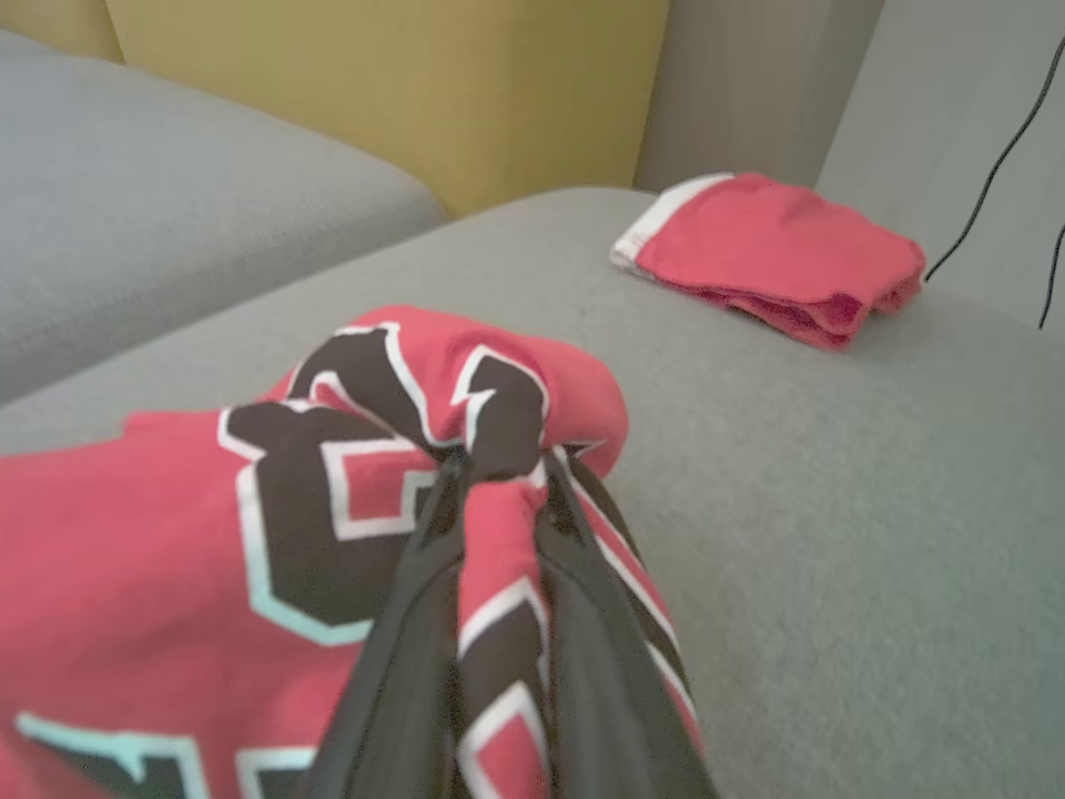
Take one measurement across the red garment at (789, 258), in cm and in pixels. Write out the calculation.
True span ≈ 17.2 cm
Edges: (655, 203), (902, 305)
Apparent span = √((902 − 655)² + (305 − 203)²) = 267 px
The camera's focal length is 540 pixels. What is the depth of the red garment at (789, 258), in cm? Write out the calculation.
Depth = focal length × true span / apparent span = 540 × 17.2 / 267 = 34.8 cm
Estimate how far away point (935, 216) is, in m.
0.795
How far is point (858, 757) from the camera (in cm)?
15.2
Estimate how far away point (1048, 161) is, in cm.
67.9
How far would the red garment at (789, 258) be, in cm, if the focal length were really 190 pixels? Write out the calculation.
Depth = focal length × true span / apparent span = 190 × 17.2 / 267 = 12.2 cm
